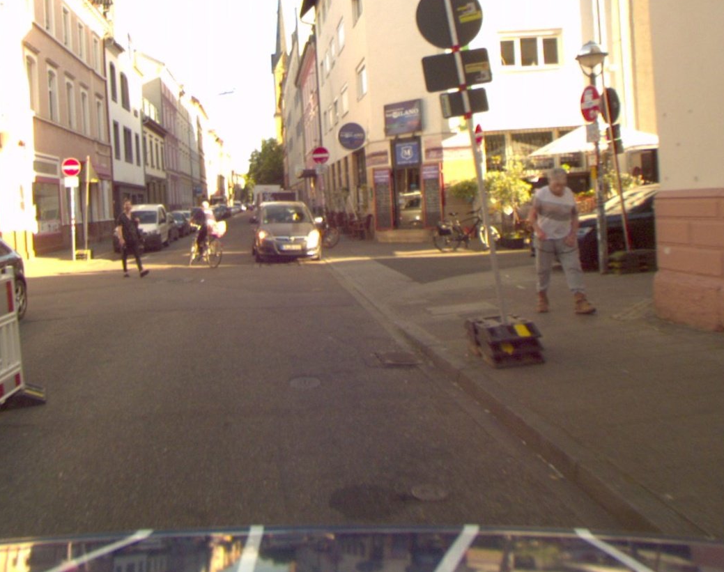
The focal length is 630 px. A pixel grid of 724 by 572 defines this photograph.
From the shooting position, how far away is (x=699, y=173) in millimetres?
6136

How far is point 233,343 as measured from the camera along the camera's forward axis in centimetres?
770

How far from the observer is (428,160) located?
2018cm

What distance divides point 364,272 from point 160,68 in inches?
1776

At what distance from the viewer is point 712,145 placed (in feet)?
19.5

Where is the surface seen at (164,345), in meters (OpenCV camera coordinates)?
(-2.49, 0.73, 7.66)

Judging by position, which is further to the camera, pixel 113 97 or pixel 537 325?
pixel 113 97

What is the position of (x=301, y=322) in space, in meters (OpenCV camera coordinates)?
(-0.92, 0.49, 8.89)

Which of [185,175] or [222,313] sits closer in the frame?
[222,313]

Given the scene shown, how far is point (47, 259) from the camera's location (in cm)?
2041

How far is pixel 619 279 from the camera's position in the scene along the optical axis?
10781 mm

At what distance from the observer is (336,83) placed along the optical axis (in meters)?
29.8

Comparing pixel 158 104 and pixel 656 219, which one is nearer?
pixel 656 219

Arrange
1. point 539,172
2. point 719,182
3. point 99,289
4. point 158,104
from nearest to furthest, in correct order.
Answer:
point 719,182 → point 99,289 → point 539,172 → point 158,104

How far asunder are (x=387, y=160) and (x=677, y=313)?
15.3 meters

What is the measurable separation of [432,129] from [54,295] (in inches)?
493

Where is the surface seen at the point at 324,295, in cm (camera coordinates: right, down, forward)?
(-76, 15, 1126)

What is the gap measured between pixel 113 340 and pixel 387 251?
11.8 m

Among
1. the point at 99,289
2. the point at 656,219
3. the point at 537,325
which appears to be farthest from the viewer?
the point at 99,289

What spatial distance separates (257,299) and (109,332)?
114 inches

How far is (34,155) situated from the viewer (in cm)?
2055

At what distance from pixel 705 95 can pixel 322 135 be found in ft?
106

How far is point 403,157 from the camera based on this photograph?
68.0 feet
